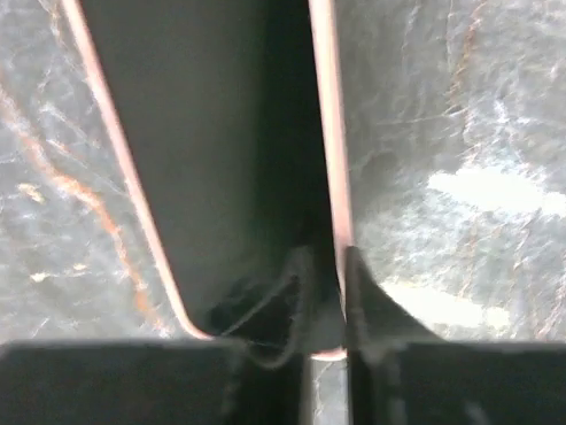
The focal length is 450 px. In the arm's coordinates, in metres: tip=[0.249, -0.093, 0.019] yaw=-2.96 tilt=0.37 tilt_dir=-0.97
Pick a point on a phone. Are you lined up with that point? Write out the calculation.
Phone: pixel (200, 16)
Where the gripper would land: (339, 225)
Gap right in the picture ≈ -0.035 m
Gap up in the picture ≈ 0.074 m
Picture right, in the arm's axes = (cos(yaw), sin(yaw)) = (cos(-2.96), sin(-2.96)) = (-0.984, -0.181)
Picture up, in the arm's axes = (-sin(yaw), cos(yaw)) = (0.181, -0.984)
Move = gap right × picture right + gap up × picture up = -0.035 × (-0.984, -0.181) + 0.074 × (0.181, -0.984) = (0.048, -0.066) m
Goal = tip + move = (0.249, -0.093) + (0.048, -0.066) = (0.297, -0.159) m
Length of the move = √(0.048² + (-0.066)²) = 0.082 m
Lined up (within 0.02 m)? 0.082 ≥ 0.02, so no
